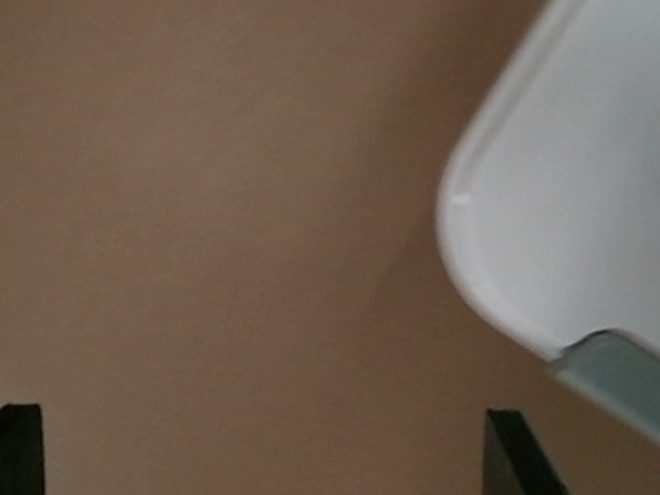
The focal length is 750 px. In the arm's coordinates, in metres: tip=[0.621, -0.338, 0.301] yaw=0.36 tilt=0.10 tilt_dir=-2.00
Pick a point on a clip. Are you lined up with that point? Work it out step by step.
Clip: at (635, 382)
Going straight down, the gripper lands at: (319, 220)
Gap right in the picture: about 0.135 m
Gap up in the picture: about -0.066 m
Picture right, in the arm's axes = (cos(yaw), sin(yaw)) = (cos(0.36), sin(0.36)) = (0.936, 0.352)
Picture up, in the arm's axes = (-sin(yaw), cos(yaw)) = (-0.352, 0.936)
Move = gap right * picture right + gap up * picture up = 0.135 * (0.936, 0.352) + (-0.066) * (-0.352, 0.936) = (0.150, -0.014) m
Target = tip + move = (0.621, -0.338) + (0.150, -0.014) = (0.771, -0.352) m
Distance to move = sqrt(0.150^2 + (-0.014)^2) = 0.151 m
Lined up (within 0.02 m)? 0.151 >= 0.02, so no
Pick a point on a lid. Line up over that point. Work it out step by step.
Lid: at (655, 137)
Going straight down, the gripper lands at: (319, 220)
Gap right in the picture: about 0.139 m
Gap up in the picture: about 0.039 m
Picture right, in the arm's axes = (cos(yaw), sin(yaw)) = (cos(0.36), sin(0.36)) = (0.936, 0.352)
Picture up, in the arm's axes = (-sin(yaw), cos(yaw)) = (-0.352, 0.936)
Move = gap right * picture right + gap up * picture up = 0.139 * (0.936, 0.352) + 0.039 * (-0.352, 0.936) = (0.116, 0.085) m
Target = tip + move = (0.621, -0.338) + (0.116, 0.085) = (0.737, -0.253) m
Distance to move = sqrt(0.116^2 + 0.085^2) = 0.144 m
Lined up before the move (within 0.02 m)? 0.144 >= 0.02, so no
